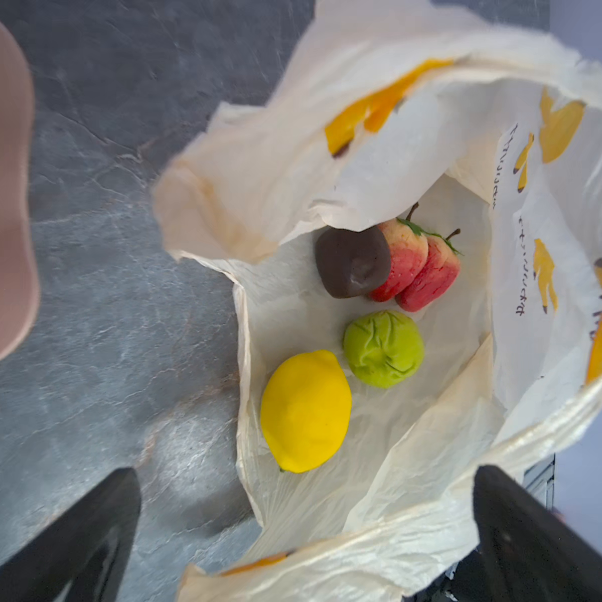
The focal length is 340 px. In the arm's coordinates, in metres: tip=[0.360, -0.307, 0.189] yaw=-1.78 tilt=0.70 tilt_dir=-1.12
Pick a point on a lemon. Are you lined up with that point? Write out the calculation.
Lemon: at (308, 400)
Spot straight below the gripper: (158, 362)
Gap right in the picture ≈ 0.091 m
Gap up in the picture ≈ -0.027 m
Picture right, in the arm's axes = (cos(yaw), sin(yaw)) = (cos(-1.78), sin(-1.78)) = (-0.208, -0.978)
Picture up, in the arm's axes = (-sin(yaw), cos(yaw)) = (0.978, -0.208)
Move = gap right × picture right + gap up × picture up = 0.091 × (-0.208, -0.978) + (-0.027) × (0.978, -0.208) = (-0.045, -0.083) m
New position = tip + move = (0.360, -0.307) + (-0.045, -0.083) = (0.315, -0.390) m
Length of the move = √((-0.045)² + (-0.083)²) = 0.094 m
Lined up (within 0.02 m)? 0.094 ≥ 0.02, so no
